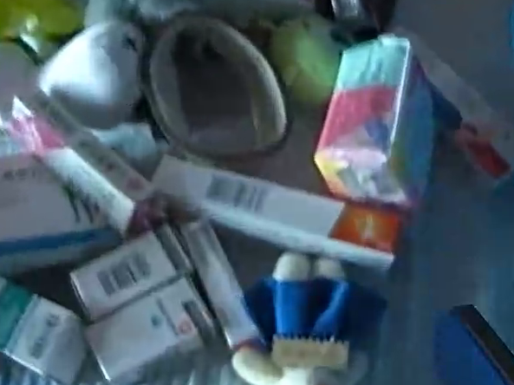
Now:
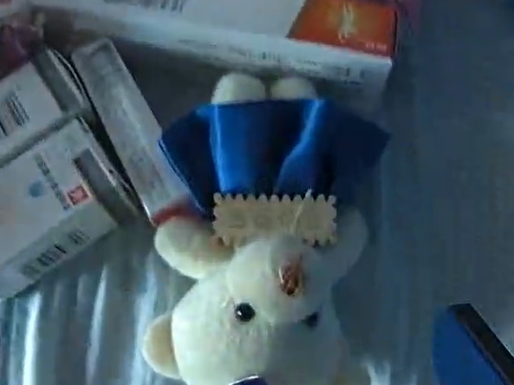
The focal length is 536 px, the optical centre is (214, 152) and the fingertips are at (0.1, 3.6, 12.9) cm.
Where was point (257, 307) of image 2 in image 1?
out of view
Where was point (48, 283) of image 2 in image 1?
[152, 379]
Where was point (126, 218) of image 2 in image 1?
[211, 343]
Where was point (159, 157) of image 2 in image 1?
[238, 307]
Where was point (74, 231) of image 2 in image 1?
[178, 349]
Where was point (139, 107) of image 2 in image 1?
[227, 271]
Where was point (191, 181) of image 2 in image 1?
[259, 324]
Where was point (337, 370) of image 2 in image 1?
out of view
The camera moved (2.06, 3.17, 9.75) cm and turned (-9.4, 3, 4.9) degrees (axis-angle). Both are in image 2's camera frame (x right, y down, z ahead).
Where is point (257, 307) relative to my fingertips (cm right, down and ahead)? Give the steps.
Match in image 1: out of view, so can't triangulate
Depth ≈ 13.3 cm
Right of the camera ≈ 1.1 cm
Down from the camera ≈ 4.0 cm
From the fingertips = (right, down, depth) - fingertips = (1.1, 4.0, 13.3) - (0.1, 3.6, 12.9) = (1.0, 0.4, 0.4) cm
Would closing now pinch that exact spot? yes
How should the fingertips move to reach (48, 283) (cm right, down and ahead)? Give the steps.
Match in image 1: (152, 379)
Lens distortion: large, but it mostly cancels out here
With the camera's turn undone = (152, 379) rotated by (9.4, -3, -4.9) degrees = (143, 288)
Disparity in x = 143 - 48 = 95 px
Pixels from centre = 143 - 214 = -71 px
Depth = (focal length * move right - pixels from centre * move ahead) / disparity = (536 * 2.06 - (-71) * 9.75) / 95 = (1104.16 - (-692.25)) / 95 = 1796.41 / 95 = 18.9 cm
Right of the camera ≈ -6.1 cm
Down from the camera ≈ 4.8 cm
From the fingertips = (right, down, depth) - fingertips = (-6.1, 4.8, 18.9) - (0.1, 3.6, 12.9) = (-6.2, 1.2, 6.0) cm
Would closing now pinch that exact spot? no
